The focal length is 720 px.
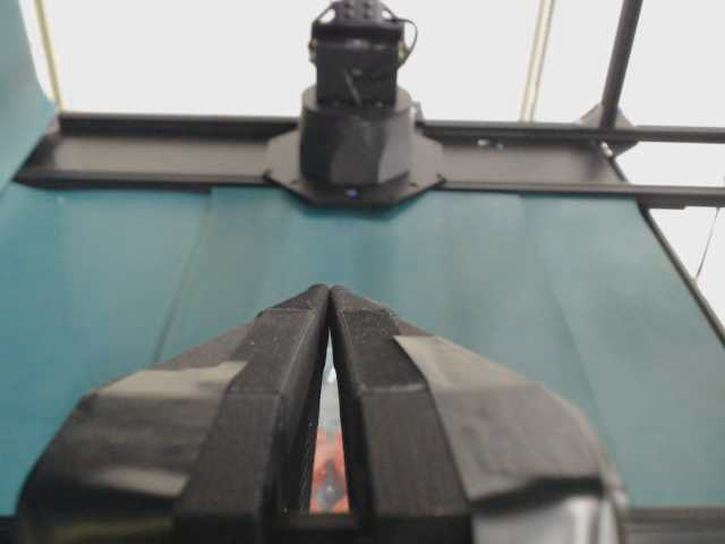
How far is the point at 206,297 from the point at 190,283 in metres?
0.028

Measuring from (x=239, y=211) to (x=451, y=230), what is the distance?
21.9cm

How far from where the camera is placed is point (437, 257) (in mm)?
673

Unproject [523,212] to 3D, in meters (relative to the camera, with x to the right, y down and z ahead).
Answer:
(0.185, -0.058, 0.765)

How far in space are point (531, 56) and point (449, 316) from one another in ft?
3.796

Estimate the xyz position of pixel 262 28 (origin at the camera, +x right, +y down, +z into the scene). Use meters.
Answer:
(-0.189, -0.517, 1.562)

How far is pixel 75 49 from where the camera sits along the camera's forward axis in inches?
62.80

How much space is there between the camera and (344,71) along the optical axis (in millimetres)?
729

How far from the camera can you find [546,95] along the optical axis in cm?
163.1

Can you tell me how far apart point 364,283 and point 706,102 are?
118.5 cm

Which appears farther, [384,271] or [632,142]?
[632,142]

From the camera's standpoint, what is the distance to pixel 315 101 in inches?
30.20

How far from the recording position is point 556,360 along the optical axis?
0.547m

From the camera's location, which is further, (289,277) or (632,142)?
(632,142)

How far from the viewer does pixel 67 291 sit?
62.1 cm

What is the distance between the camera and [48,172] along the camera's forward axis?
808 mm

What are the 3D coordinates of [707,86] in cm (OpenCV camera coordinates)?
(73.8, -37.2, 147.7)

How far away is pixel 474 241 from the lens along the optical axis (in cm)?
69.9

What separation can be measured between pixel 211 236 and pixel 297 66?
994mm

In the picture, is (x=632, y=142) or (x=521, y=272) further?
(x=632, y=142)

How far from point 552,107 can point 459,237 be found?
3.463ft
